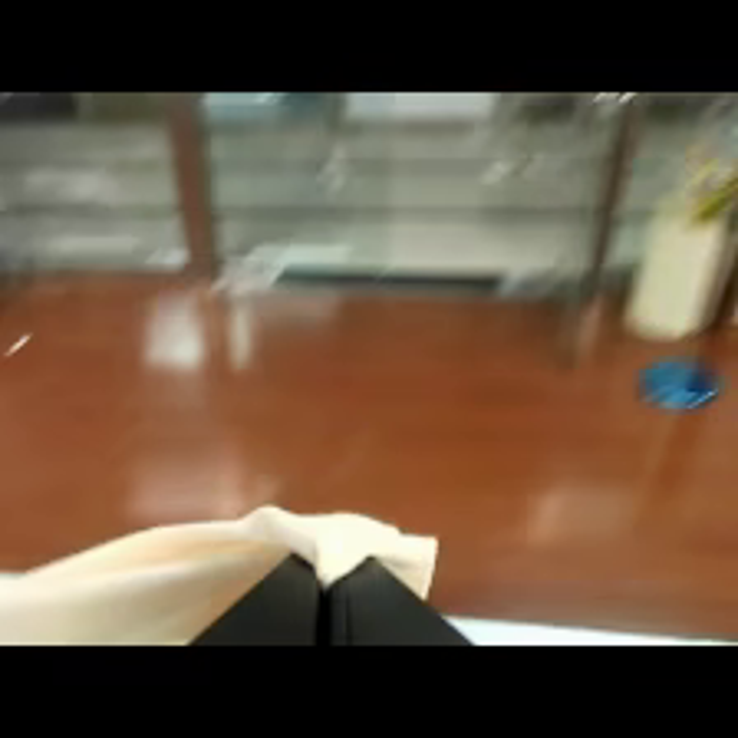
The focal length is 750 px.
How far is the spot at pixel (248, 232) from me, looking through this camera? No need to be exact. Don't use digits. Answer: Five feet.
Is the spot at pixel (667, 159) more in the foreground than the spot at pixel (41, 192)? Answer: Yes.
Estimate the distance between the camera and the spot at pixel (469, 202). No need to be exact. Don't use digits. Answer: Four feet.
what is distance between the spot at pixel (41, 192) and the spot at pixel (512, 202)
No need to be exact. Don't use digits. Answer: Three feet.
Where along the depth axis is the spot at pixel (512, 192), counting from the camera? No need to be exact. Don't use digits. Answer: Four feet.
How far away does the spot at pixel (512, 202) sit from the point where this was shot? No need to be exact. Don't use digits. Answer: Four feet.
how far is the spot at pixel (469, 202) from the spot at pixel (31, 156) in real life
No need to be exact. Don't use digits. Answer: Three feet.
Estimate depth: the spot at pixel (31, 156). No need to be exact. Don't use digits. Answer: Five feet.
